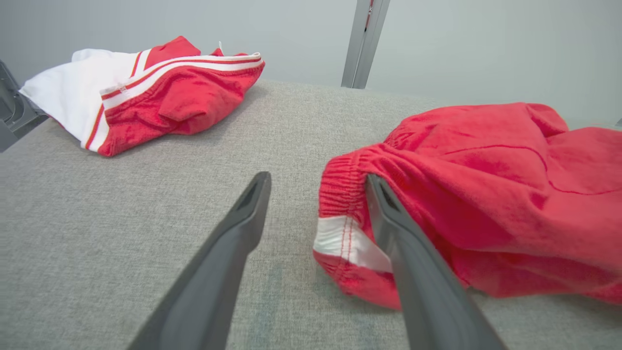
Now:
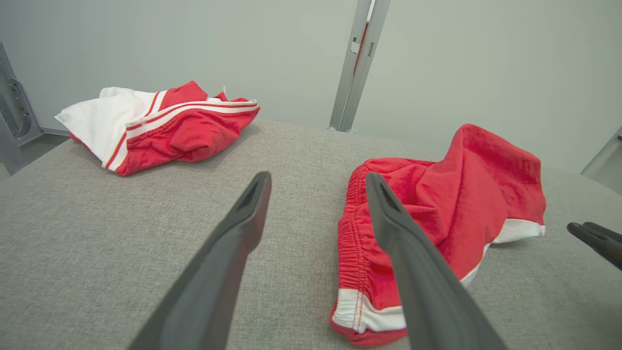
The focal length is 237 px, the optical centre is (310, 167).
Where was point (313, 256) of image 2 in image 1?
hidden
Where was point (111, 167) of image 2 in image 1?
[92, 147]
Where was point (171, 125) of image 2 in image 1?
[157, 89]
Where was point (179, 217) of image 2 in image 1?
[178, 205]
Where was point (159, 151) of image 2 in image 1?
[147, 124]
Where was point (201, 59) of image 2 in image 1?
[192, 16]
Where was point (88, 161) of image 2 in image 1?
[68, 141]
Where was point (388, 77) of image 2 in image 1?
[408, 22]
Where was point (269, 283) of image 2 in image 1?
[301, 285]
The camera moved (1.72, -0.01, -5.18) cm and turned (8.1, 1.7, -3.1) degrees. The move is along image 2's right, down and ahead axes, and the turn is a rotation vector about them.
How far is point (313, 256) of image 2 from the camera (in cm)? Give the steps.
In image 1: hidden, so can't triangulate
Depth ~ 20.7 cm
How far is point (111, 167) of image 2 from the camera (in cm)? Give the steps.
In image 1: (92, 147)
Lens distortion: too large to triangulate
Depth ~ 24.5 cm
